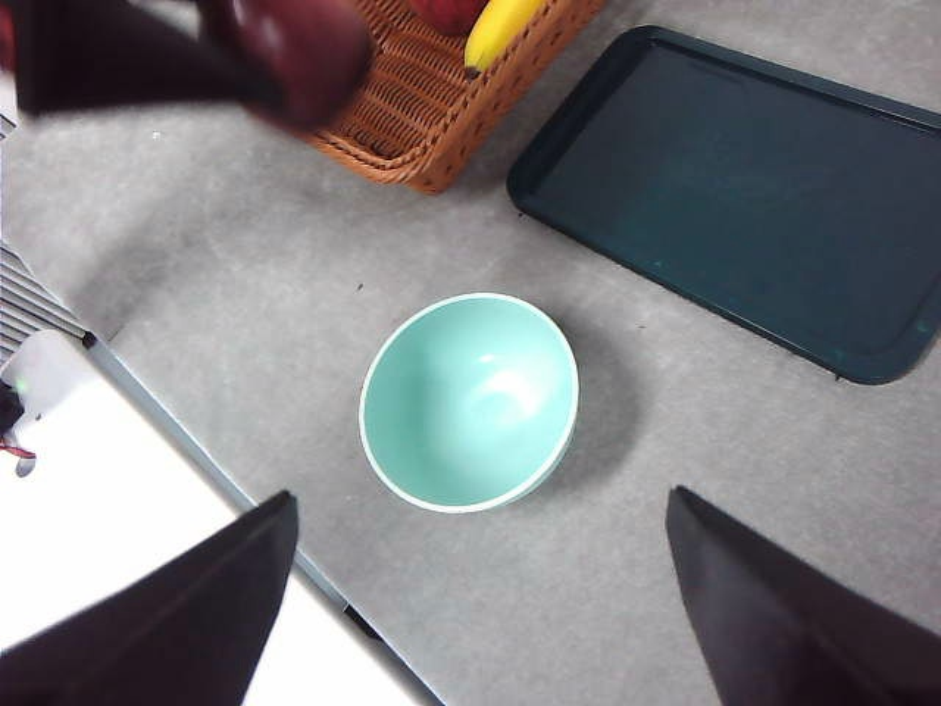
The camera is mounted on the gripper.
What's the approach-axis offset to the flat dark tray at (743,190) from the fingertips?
Roughly 29.9 centimetres.

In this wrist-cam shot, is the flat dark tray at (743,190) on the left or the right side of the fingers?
The answer is right.

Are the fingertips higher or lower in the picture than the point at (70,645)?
The fingertips are higher in the picture.

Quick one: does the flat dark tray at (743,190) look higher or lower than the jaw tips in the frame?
The flat dark tray at (743,190) is higher in the frame.

